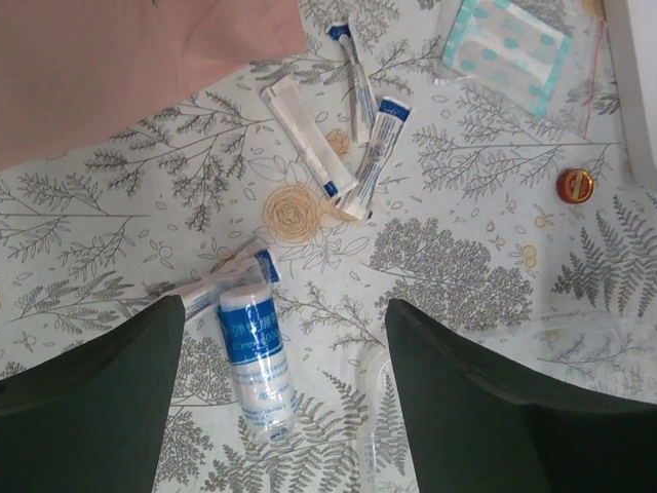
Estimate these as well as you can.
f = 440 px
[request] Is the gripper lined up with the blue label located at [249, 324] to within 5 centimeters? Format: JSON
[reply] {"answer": false}
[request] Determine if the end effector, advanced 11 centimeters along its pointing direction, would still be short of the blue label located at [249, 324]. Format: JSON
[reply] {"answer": false}
